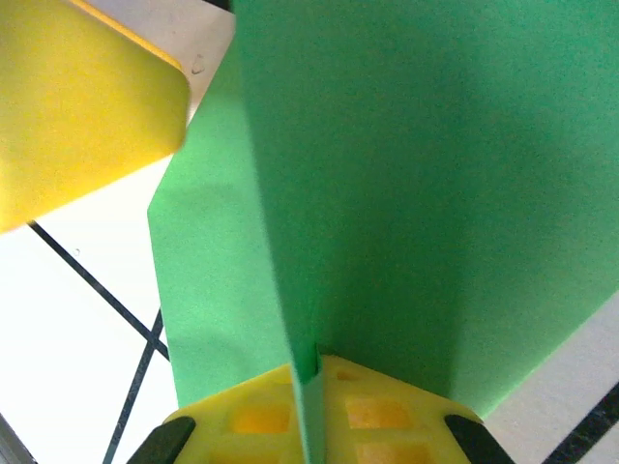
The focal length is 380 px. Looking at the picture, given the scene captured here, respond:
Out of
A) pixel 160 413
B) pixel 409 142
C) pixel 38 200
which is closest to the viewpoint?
pixel 38 200

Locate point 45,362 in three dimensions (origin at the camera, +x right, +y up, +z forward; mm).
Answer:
(-108, -52, 155)

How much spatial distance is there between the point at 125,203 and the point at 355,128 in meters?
0.081

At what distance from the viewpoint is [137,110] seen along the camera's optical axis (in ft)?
0.211

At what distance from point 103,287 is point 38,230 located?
0.137 ft

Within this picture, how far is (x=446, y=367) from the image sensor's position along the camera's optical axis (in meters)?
0.078

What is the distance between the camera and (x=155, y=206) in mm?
114

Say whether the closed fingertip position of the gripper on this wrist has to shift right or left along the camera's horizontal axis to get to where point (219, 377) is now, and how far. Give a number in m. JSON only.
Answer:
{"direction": "left", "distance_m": 0.027}

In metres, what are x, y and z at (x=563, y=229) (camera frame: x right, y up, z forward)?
(0.045, 0.001, 0.067)

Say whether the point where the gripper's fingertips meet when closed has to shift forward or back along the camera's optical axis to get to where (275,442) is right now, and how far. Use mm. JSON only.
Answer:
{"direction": "back", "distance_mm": 35}

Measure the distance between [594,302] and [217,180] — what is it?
0.086 metres

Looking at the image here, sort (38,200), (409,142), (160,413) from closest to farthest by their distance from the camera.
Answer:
(38,200) < (409,142) < (160,413)

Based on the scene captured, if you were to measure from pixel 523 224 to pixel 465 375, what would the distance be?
3.2 centimetres

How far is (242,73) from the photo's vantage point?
0.094m

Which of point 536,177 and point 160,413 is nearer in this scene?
point 536,177

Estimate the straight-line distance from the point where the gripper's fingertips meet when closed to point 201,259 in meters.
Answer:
0.044

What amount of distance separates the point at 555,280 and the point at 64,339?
0.163 metres

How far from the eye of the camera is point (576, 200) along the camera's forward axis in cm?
6.6

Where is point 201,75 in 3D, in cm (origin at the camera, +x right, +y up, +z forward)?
(-2.9, 4.3, 10.2)

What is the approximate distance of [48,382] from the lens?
15.5cm

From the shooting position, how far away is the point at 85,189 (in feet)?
0.197

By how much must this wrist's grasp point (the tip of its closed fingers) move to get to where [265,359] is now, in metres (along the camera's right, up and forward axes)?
(-0.013, 0.003, 0.005)

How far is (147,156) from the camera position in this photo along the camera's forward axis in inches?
2.76

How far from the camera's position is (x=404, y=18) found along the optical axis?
7.4cm

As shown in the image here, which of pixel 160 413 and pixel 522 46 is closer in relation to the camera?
pixel 522 46

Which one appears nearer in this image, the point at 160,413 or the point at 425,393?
the point at 425,393

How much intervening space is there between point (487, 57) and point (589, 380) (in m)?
0.062
